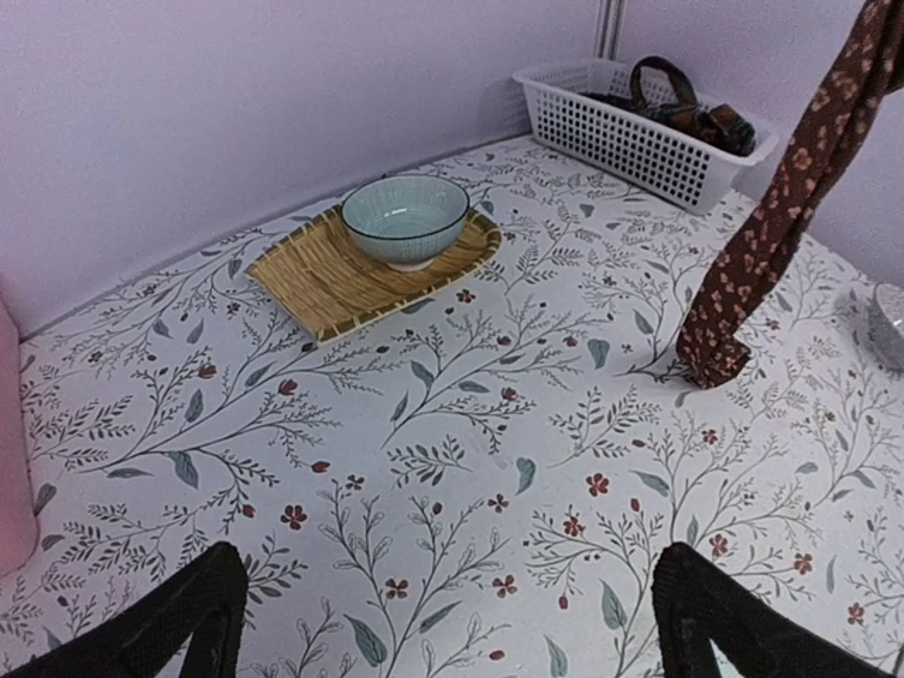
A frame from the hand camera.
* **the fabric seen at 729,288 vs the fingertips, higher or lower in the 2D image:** higher
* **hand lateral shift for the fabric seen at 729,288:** 18cm to the right
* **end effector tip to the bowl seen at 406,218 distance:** 39cm
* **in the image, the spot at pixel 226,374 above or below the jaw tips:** above
